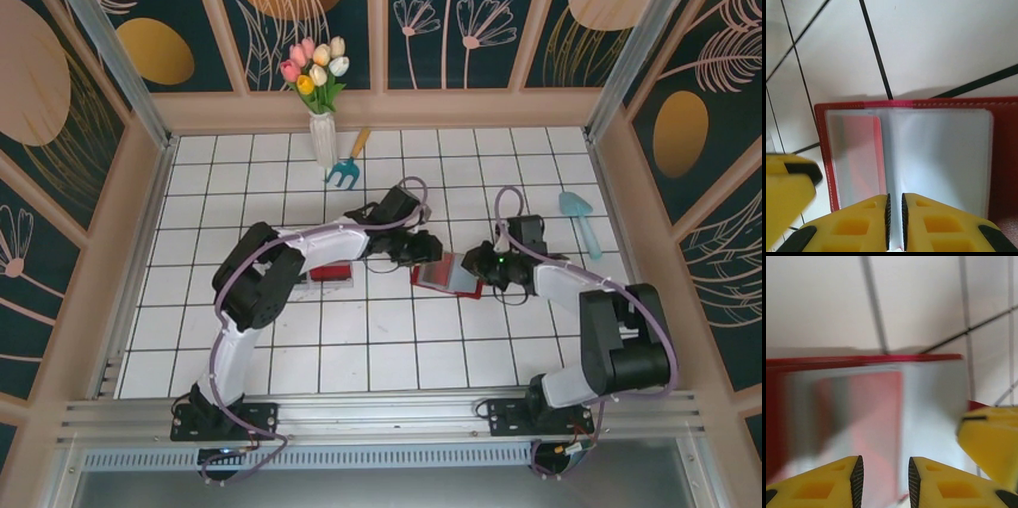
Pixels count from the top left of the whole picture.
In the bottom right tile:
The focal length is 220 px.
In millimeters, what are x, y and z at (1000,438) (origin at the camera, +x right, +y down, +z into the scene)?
(56, 29, 115)

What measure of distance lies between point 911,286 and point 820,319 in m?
0.068

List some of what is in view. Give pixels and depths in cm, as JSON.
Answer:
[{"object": "blurred sleeves", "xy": [872, 413], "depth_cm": 12.0}]

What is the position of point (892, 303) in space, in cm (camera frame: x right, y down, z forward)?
(0.0, -4.8, 13.4)

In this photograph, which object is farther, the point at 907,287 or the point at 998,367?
the point at 998,367

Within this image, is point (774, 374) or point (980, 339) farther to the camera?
point (980, 339)

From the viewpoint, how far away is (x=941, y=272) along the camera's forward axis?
16.3 centimetres

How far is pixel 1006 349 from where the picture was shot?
0.869ft

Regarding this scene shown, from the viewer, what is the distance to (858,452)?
11.6 cm

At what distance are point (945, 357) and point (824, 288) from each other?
0.108 m

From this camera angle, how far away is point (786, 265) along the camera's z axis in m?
0.091

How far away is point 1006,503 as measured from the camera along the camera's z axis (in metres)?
0.057

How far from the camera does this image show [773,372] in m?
0.087

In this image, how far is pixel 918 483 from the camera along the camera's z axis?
72 mm

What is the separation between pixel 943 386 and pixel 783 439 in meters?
0.114

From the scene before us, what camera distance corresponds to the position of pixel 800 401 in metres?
0.094

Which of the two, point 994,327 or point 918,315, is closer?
point 918,315

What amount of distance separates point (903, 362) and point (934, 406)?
0.143ft
